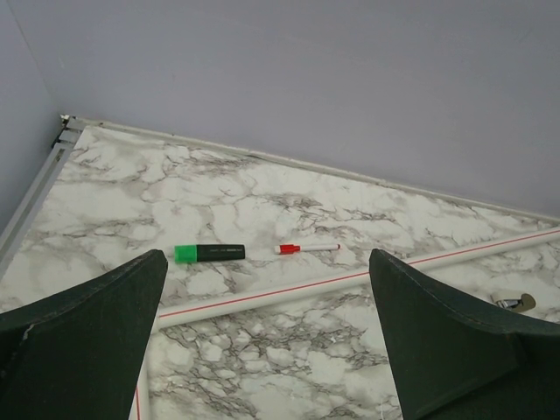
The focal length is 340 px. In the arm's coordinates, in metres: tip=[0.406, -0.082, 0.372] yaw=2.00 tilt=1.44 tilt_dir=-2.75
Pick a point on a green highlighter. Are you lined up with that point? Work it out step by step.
Green highlighter: at (189, 254)
Going straight down, the gripper lands at: (217, 371)
Error right in the picture ≈ -0.056 m
Error up in the picture ≈ 0.154 m
Picture right, in the arm's axes = (cos(yaw), sin(yaw)) = (cos(2.00), sin(2.00)) = (-0.416, 0.909)
Picture up, in the arm's axes = (-sin(yaw), cos(yaw)) = (-0.909, -0.416)
Move = error right × picture right + error up × picture up = -0.056 × (-0.416, 0.909) + 0.154 × (-0.909, -0.416) = (-0.117, -0.115) m
New position = tip + move = (0.406, -0.082) + (-0.117, -0.115) = (0.289, -0.197) m
Distance to move = √((-0.117)² + (-0.115)²) = 0.164 m
Lined up (within 0.02 m)? 0.164 ≥ 0.02, so no
